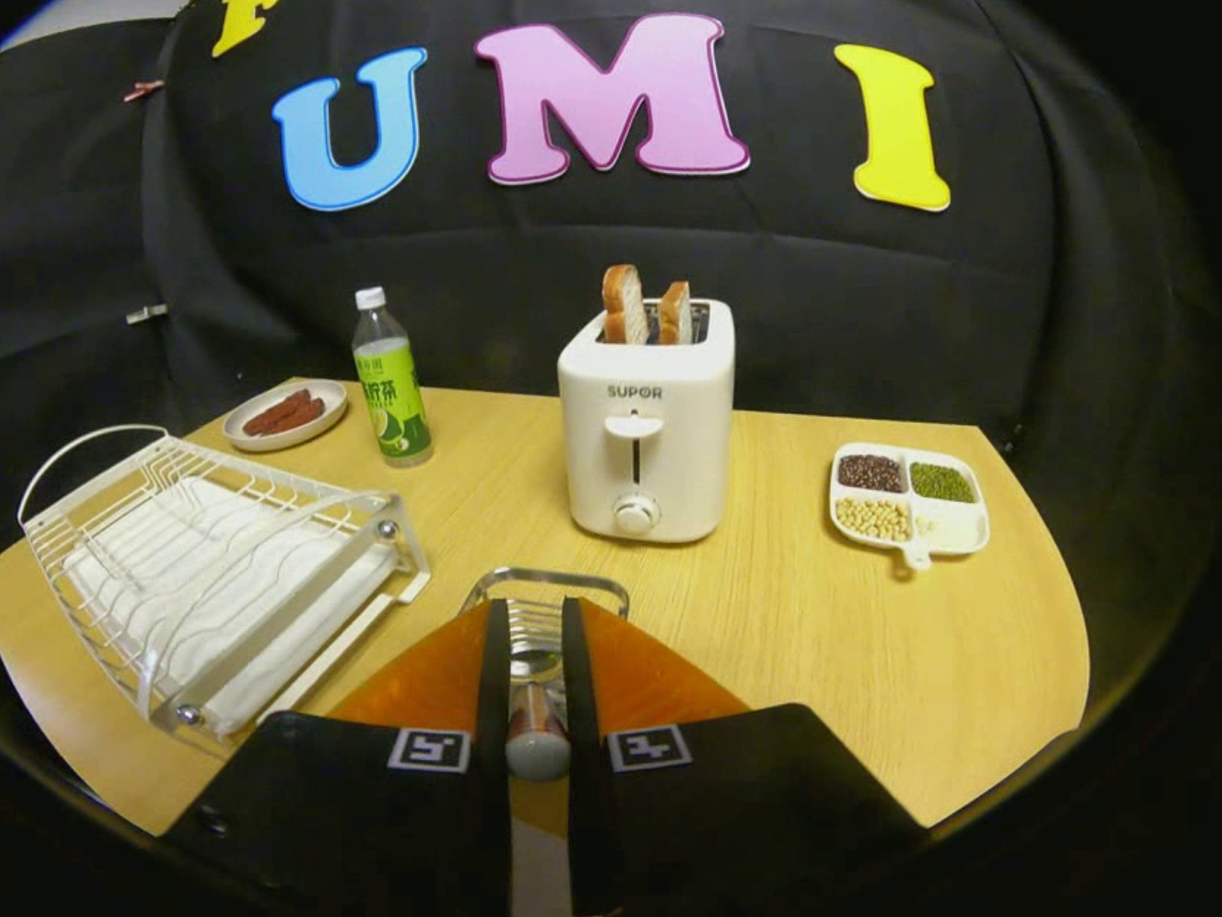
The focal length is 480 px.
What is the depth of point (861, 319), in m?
0.547
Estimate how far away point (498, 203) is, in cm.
61.2
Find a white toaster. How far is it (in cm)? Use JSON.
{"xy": [643, 389], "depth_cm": 30.2}
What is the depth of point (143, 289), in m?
0.771
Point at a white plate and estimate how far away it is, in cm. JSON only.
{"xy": [324, 389], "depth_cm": 71.8}
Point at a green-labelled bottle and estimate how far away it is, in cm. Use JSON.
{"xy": [383, 345], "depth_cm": 45.8}
